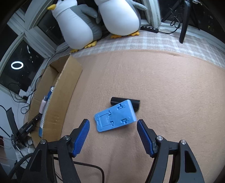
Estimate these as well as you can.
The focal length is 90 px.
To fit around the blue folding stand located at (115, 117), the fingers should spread 37 millimetres.
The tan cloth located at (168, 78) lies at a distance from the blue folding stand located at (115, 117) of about 129 millimetres.
